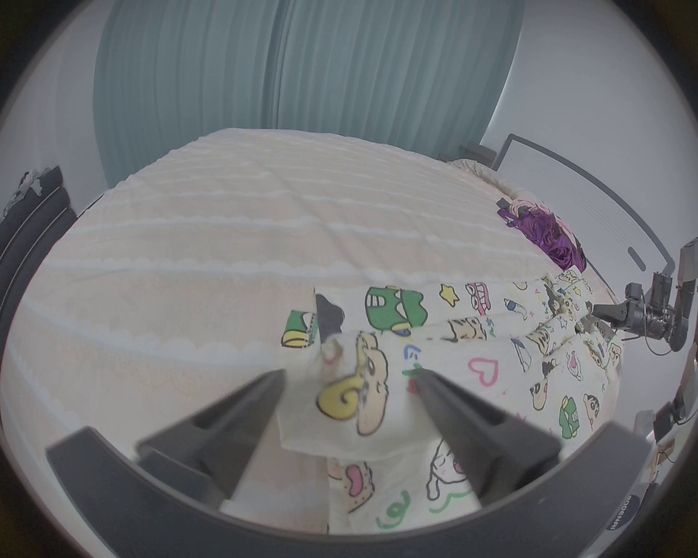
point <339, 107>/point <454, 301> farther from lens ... point <339, 107>
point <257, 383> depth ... 8.4 cm
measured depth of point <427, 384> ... 8.8 cm
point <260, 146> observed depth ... 46.9 cm
